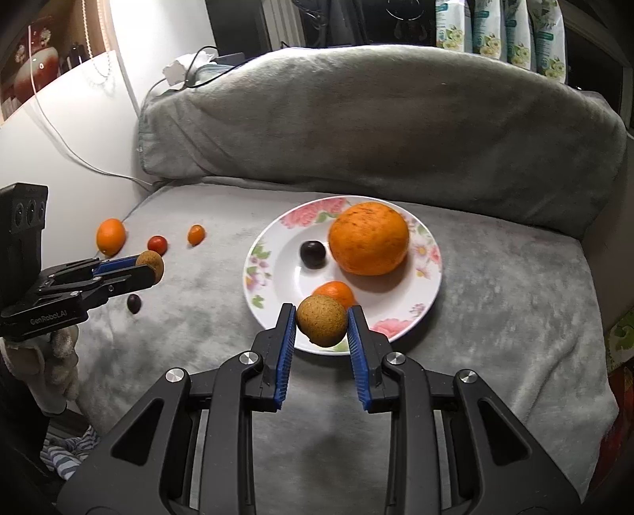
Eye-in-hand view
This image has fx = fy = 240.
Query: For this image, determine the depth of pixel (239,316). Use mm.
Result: 222
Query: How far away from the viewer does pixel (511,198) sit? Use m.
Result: 0.223
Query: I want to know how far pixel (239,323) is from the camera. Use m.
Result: 0.216
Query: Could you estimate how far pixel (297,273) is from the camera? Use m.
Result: 0.244
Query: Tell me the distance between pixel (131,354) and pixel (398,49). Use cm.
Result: 44.1
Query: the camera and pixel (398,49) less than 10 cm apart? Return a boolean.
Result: false
